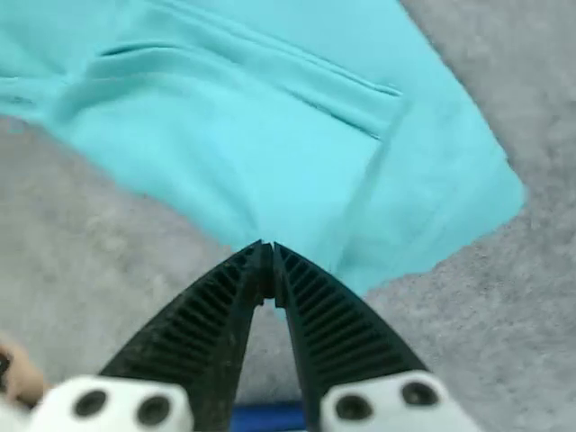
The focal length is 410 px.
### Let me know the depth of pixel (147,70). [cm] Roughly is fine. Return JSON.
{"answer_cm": 16}

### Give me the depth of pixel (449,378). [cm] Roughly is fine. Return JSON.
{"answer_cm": 23}

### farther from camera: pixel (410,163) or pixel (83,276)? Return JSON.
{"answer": "pixel (83,276)"}

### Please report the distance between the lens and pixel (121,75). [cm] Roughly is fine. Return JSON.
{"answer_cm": 16}

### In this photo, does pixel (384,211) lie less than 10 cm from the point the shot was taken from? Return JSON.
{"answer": false}

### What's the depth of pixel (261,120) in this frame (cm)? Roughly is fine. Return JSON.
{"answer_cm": 17}

